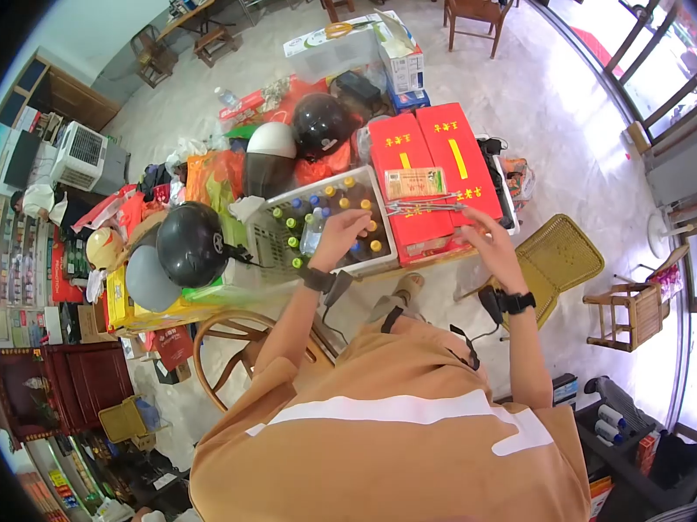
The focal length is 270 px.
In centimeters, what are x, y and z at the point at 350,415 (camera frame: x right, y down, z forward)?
(0.0, 15.3, 23.3)

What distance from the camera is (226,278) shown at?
73.0cm

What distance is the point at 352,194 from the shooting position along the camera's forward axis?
91.7 centimetres

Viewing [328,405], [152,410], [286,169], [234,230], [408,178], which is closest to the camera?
[328,405]

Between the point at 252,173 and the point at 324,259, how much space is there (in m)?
0.59

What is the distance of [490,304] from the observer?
0.41 meters

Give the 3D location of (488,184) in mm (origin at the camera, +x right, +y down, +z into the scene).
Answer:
(315, -177, 531)

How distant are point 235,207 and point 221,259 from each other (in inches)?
9.71

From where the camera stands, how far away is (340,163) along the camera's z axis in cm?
93.8

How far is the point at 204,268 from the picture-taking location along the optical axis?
0.65 m

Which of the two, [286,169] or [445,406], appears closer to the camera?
[445,406]

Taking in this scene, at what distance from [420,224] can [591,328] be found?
161.1cm

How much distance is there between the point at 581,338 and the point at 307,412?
1857 millimetres

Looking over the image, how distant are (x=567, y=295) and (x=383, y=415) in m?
1.66

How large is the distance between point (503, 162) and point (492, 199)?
40.20 inches

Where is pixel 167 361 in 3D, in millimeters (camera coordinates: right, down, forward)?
(-1231, 661, 1402)

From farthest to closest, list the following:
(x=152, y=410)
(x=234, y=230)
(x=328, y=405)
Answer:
1. (x=152, y=410)
2. (x=234, y=230)
3. (x=328, y=405)

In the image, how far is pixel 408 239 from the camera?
573 mm

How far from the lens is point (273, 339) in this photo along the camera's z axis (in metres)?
0.44

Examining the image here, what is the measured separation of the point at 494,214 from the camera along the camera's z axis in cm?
53.1

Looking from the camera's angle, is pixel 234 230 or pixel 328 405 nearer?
pixel 328 405

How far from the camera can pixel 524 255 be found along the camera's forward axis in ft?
3.54
